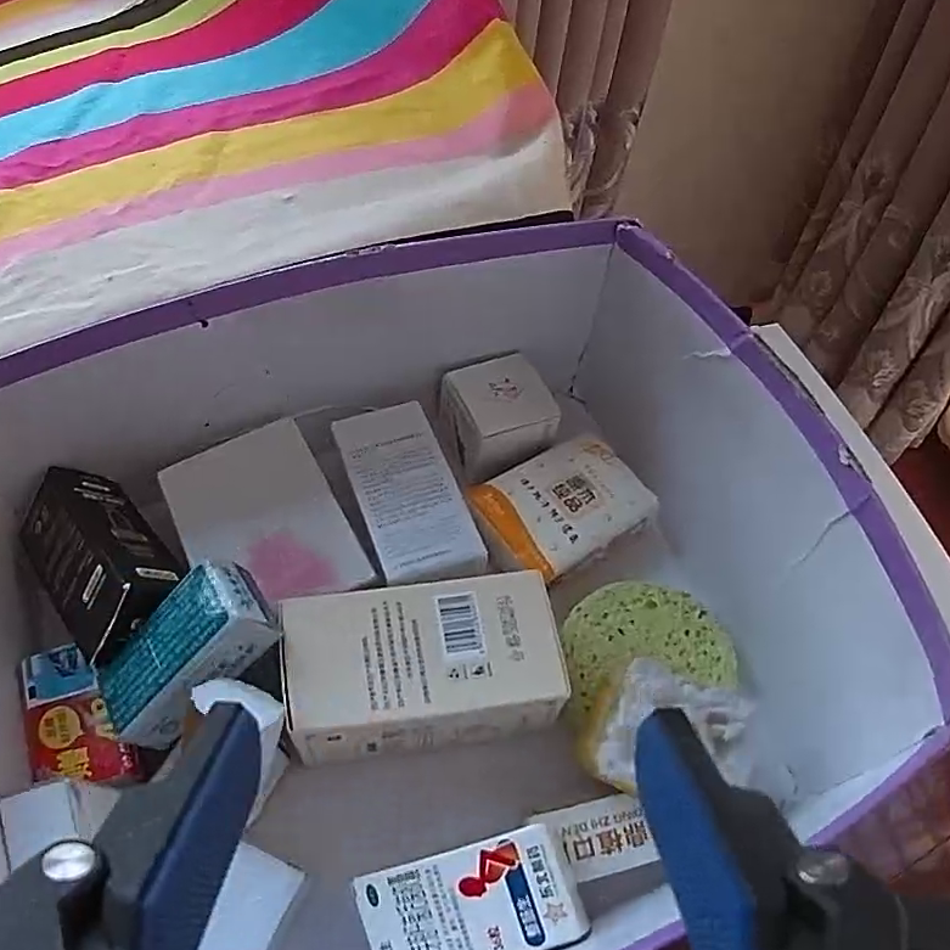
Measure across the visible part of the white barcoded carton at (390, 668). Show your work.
True size ≈ 9.5 cm
Edge pixels: (285, 685), (558, 641)
Size in the image = √((558 − 285)² + (685 − 641)²) = 277 px
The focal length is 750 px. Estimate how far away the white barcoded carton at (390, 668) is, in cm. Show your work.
Distance from the camera = focal length × true size / size in the image = 750 × 9.5 / 277 = 25.7 cm
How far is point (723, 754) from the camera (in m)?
0.245
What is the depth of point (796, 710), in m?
0.278
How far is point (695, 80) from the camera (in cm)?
67.3
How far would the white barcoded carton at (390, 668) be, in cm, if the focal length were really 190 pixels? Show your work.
Distance from the camera = focal length × true size / size in the image = 190 × 9.5 / 277 = 6.5 cm
